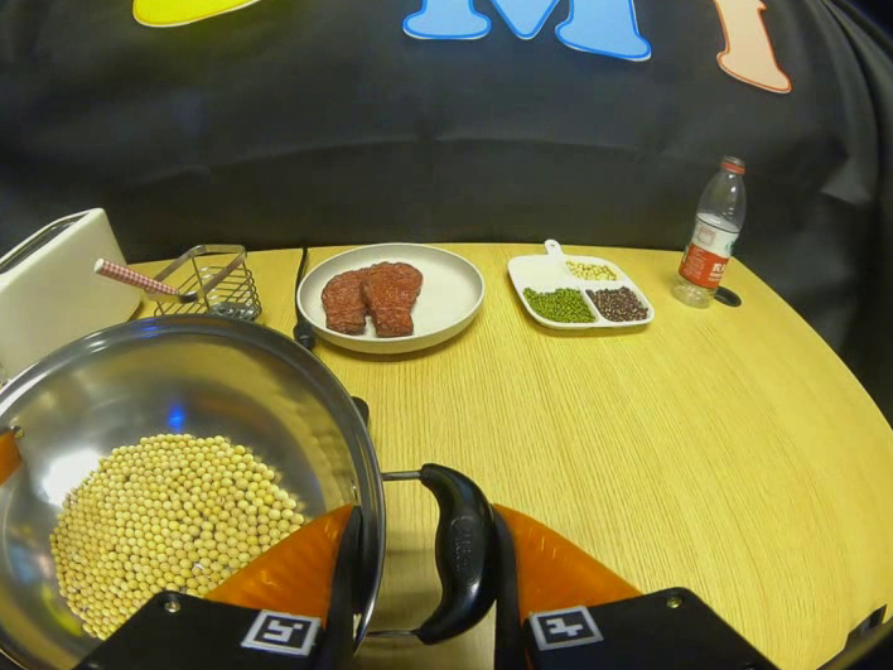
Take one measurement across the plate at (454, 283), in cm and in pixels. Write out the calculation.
Physical span ≈ 20.9 cm
Edge pixels: (297, 299), (482, 299)
Apparent span = 482 - 297 = 185 px
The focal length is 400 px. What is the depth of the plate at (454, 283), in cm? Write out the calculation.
Distance from the camera = focal length · physical span / apparent span = 400 · 20.9 / 185 = 45.2 cm
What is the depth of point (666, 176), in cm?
50.2
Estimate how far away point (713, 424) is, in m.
0.299
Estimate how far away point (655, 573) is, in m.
0.200
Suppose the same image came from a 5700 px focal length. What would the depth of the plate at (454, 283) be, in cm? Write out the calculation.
Distance from the camera = focal length · physical span / apparent span = 5700 · 20.9 / 185 = 643.9 cm
